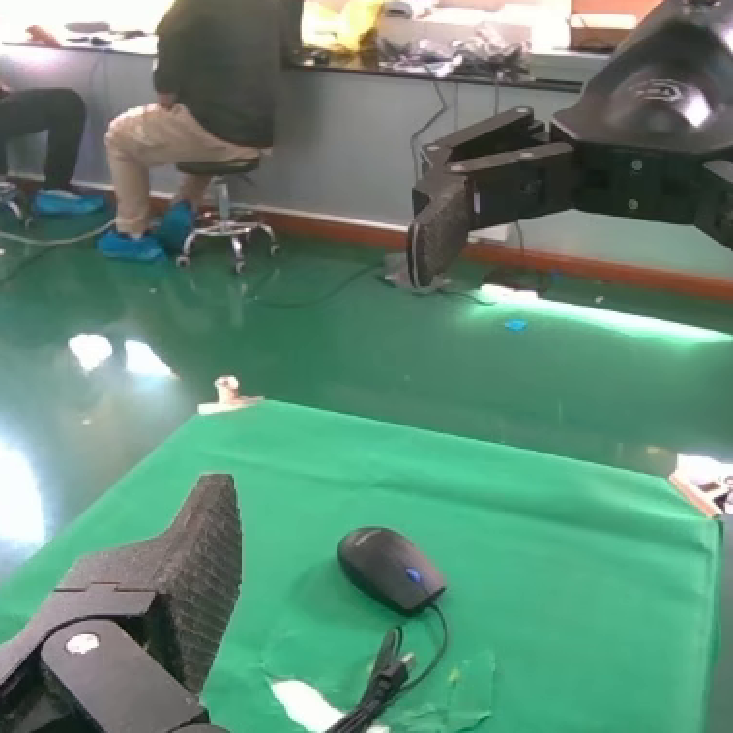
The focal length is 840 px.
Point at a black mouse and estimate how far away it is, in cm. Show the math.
Location: (389, 567)
Opposite edges: (352, 532), (426, 606)
Apparent span = √((426 - 352)² + (606 - 532)²) = 105 px
Actual span ≈ 9.6 cm
Distance from the camera = focal length · actual span / apparent span = 840 · 9.6 / 105 = 76.8 cm
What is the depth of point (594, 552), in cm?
80.3
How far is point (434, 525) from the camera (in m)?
0.82
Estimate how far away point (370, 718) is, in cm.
62.7
